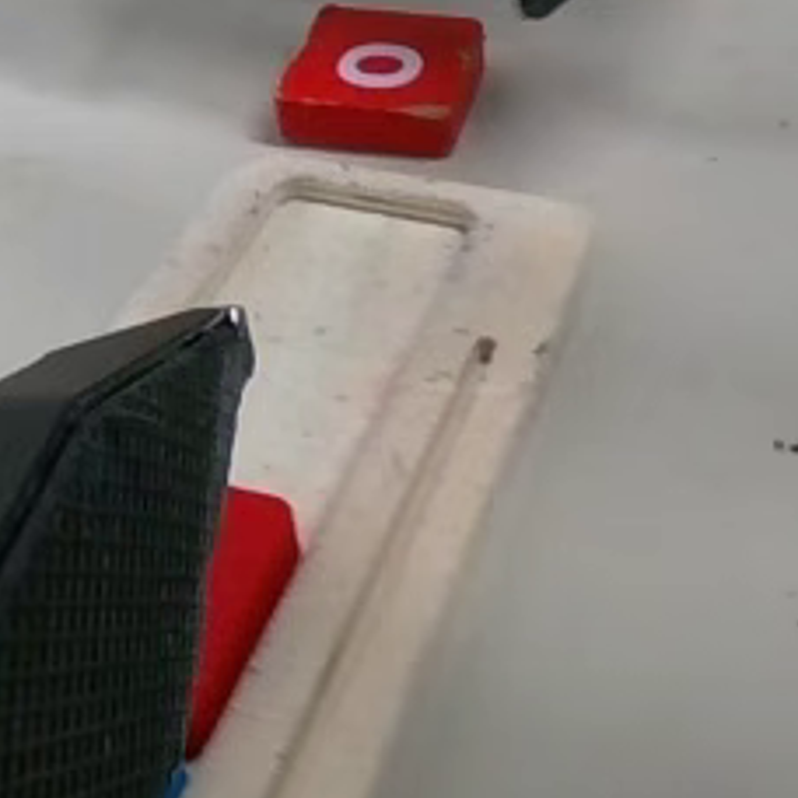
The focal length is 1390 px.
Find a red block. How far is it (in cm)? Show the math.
Pixel: (376, 78)
Endpoints: (286, 73), (478, 90)
Apparent size = √((478 - 286)² + (90 - 73)²) = 193 px
Physical size ≈ 3.2 cm
Distance = focal length · physical size / apparent size = 1390 · 3.2 / 193 = 23.0 cm
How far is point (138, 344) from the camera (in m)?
0.091
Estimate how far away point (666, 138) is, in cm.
23.6
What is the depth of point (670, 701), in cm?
15.5
